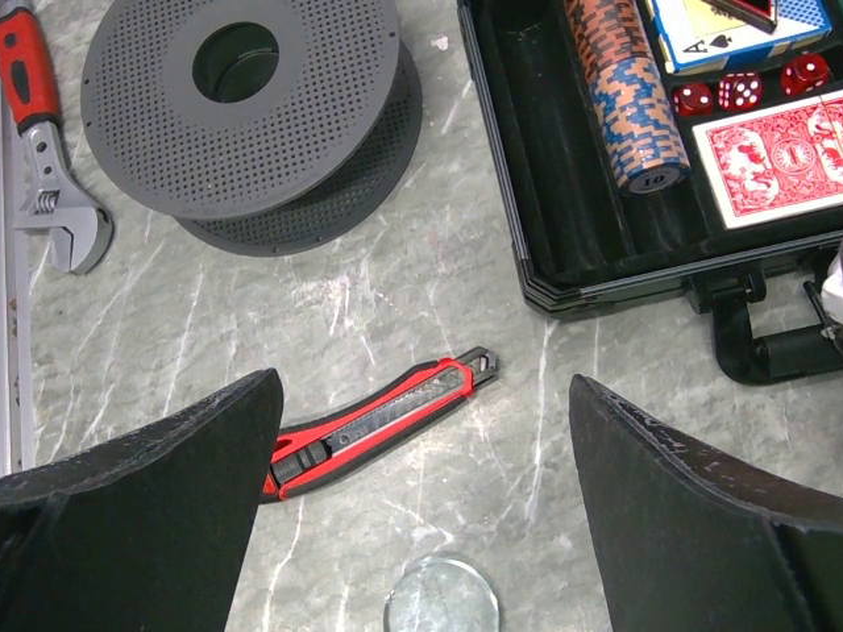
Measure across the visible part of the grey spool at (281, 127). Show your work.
Physical size ~ 20.2 cm
Endpoints: (86, 127), (419, 127)
Size in the image = 419 - 86 = 333 px
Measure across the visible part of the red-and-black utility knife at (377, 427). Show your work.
Physical size ~ 3.2 cm
Endpoints: (364, 399), (388, 449)
Size in the image = sqrt((388 - 364)**2 + (449 - 399)**2) = 55 px
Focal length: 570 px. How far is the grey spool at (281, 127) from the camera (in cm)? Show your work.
Depth = focal length * physical size / size in the image = 570 * 20.2 / 333 = 34.6 cm
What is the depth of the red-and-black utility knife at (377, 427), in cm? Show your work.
Depth = focal length * physical size / size in the image = 570 * 3.2 / 55 = 33.2 cm
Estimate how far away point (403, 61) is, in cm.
38.2
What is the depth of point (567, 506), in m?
0.315
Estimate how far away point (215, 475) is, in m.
0.108
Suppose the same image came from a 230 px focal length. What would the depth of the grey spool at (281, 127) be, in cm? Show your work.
Depth = focal length * physical size / size in the image = 230 * 20.2 / 333 = 14.0 cm
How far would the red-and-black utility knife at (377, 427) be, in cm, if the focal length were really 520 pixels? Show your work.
Depth = focal length * physical size / size in the image = 520 * 3.2 / 55 = 30.3 cm
